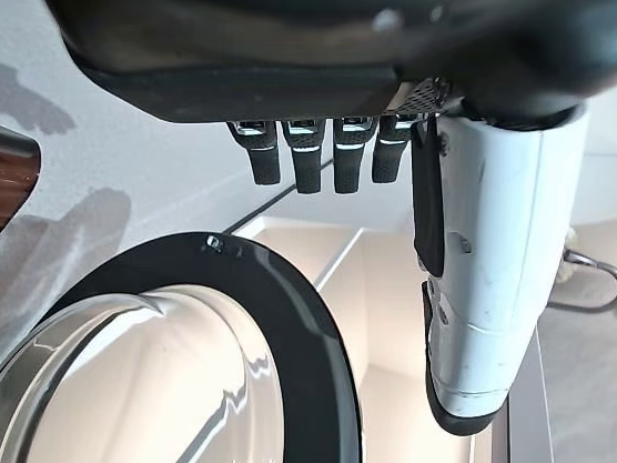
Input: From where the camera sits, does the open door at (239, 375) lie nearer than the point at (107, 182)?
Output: yep
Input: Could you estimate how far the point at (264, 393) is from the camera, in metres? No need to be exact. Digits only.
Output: 0.24
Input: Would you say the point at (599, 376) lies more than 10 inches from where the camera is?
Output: yep
